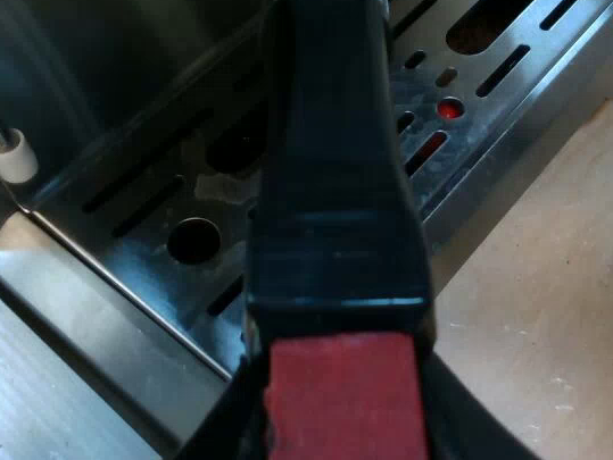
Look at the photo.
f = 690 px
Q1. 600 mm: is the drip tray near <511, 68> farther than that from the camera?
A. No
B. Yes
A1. A.

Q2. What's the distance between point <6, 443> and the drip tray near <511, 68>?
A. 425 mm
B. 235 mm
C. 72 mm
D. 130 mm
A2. B.

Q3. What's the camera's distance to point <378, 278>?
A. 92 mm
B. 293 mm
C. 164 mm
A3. A.

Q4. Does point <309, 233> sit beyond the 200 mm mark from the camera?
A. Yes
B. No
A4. B.

